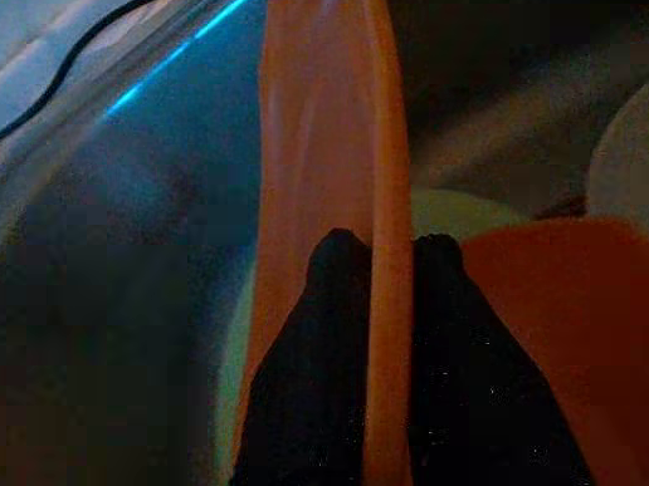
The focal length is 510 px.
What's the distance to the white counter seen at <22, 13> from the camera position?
364 mm
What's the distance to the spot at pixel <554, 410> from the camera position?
62 mm
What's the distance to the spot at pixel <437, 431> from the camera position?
63 mm
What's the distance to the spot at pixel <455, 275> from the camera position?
76 mm
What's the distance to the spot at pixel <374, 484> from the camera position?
58 mm
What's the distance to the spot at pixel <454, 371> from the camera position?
62 mm
